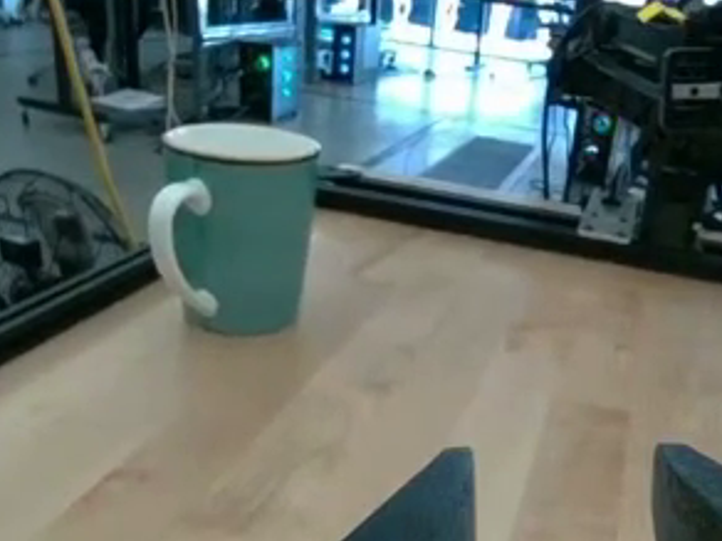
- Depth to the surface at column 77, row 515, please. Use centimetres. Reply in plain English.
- The surface at column 77, row 515 sits about 35.1 cm away.
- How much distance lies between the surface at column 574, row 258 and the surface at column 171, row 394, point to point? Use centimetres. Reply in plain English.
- It's about 40.0 cm.
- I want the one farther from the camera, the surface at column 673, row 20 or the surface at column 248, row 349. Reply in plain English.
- That would be the surface at column 673, row 20.
